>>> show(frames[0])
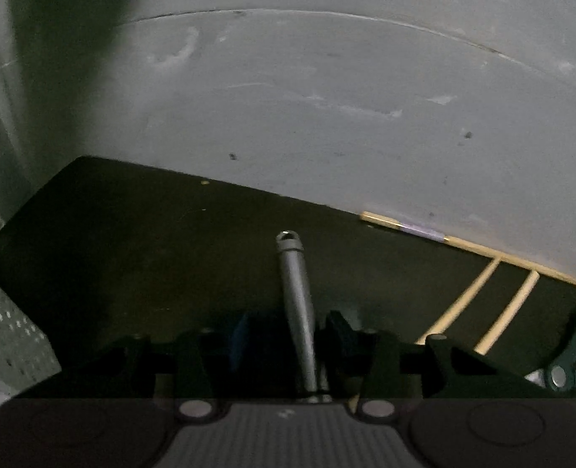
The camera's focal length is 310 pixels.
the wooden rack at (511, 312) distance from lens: 161mm.
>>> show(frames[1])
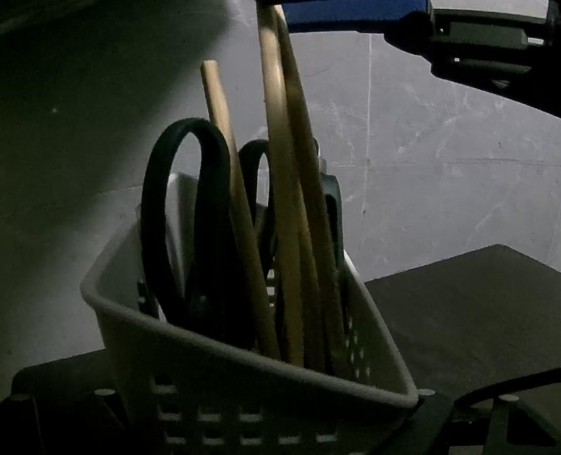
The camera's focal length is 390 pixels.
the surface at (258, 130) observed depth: 314mm.
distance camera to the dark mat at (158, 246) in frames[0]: 205mm.
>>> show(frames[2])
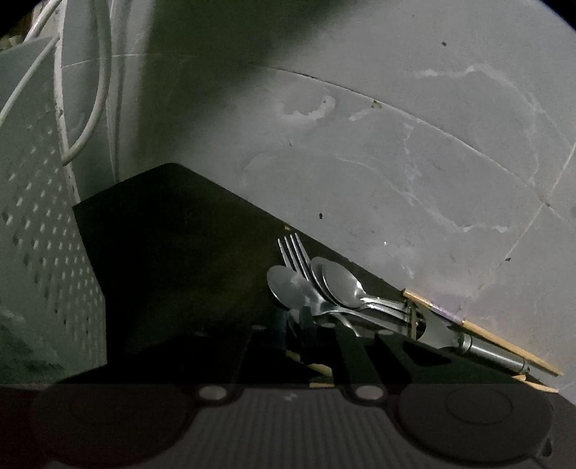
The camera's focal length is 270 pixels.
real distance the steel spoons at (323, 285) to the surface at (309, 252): 51mm.
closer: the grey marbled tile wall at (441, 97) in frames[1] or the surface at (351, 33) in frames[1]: The surface at (351, 33) in frames[1].
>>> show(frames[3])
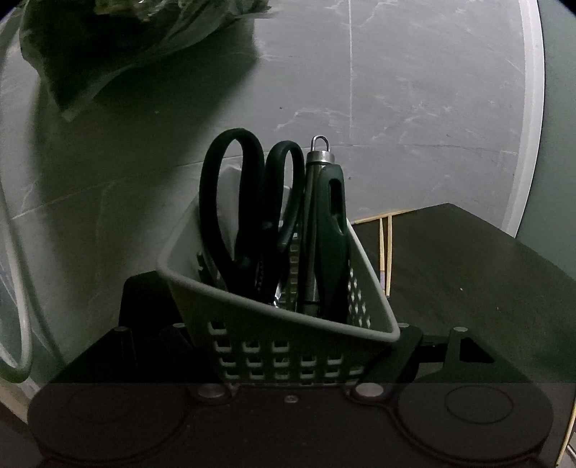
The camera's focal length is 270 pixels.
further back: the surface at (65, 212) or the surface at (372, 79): The surface at (372, 79).
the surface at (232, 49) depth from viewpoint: 247mm.
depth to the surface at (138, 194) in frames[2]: 241mm.
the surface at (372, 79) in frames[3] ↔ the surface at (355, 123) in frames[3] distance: 80mm.
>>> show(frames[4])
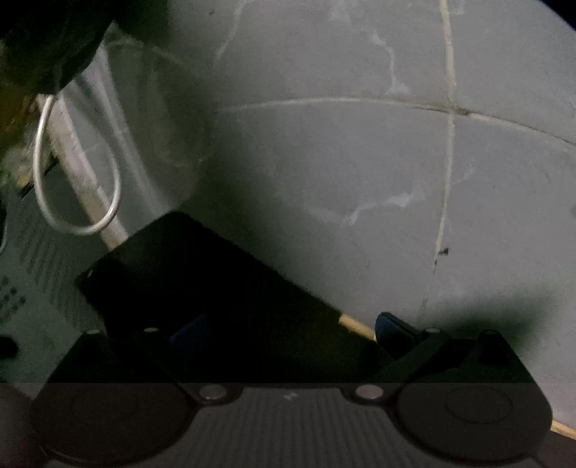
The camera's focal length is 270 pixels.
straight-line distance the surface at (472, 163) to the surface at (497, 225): 23mm.
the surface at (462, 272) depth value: 92mm.
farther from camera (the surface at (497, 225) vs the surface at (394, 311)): The surface at (394, 311).
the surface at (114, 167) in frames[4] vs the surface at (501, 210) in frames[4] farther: The surface at (114, 167) in frames[4].
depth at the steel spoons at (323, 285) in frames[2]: 195mm.
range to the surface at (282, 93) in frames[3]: 299mm.
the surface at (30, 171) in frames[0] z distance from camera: 351mm.
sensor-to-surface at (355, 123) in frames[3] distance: 363mm.
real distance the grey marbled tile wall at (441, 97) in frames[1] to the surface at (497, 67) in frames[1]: 313mm.
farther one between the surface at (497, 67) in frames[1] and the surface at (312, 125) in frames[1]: The surface at (312, 125) in frames[1].
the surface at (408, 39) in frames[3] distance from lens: 313mm.
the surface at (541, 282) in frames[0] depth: 175mm.
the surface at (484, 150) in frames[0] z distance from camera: 152mm.
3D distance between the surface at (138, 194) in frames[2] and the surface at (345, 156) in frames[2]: 211mm.
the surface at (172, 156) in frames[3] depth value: 283mm.
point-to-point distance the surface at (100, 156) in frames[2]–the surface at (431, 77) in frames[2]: 555mm.
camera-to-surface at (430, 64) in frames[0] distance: 132mm.
